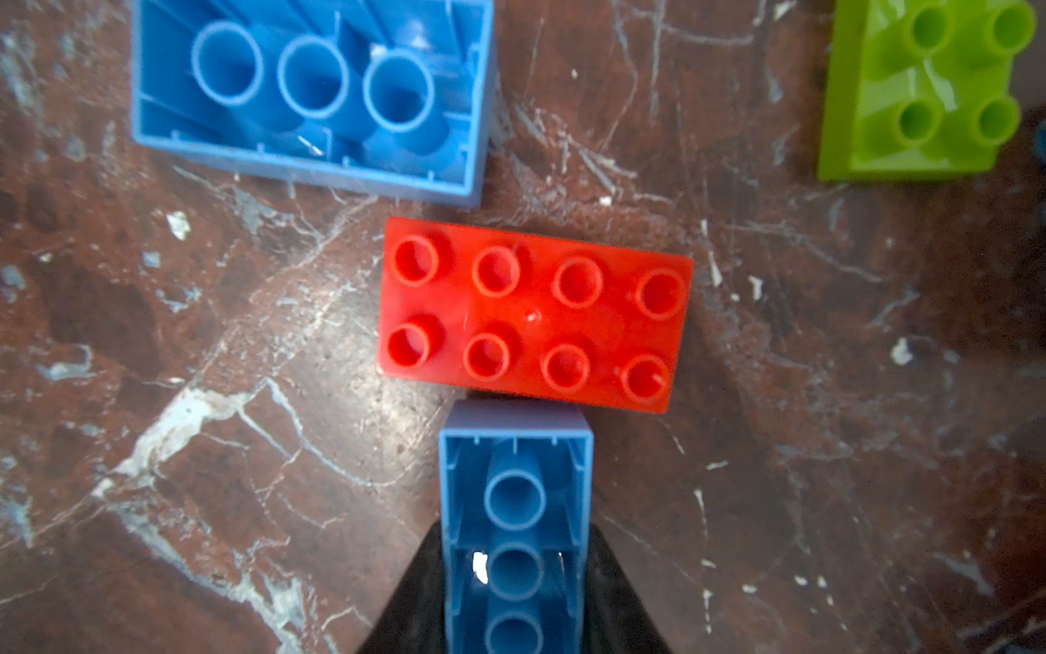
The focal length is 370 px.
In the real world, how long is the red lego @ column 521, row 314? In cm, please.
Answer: 6.3 centimeters.
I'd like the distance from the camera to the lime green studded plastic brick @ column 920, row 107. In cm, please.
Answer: 7.6 centimeters.
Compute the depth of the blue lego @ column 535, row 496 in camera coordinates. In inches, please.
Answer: 3.1 inches.
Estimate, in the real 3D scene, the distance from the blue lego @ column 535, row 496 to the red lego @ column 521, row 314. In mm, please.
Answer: 36 millimeters.
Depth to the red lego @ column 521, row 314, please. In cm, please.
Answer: 7.7 centimeters.
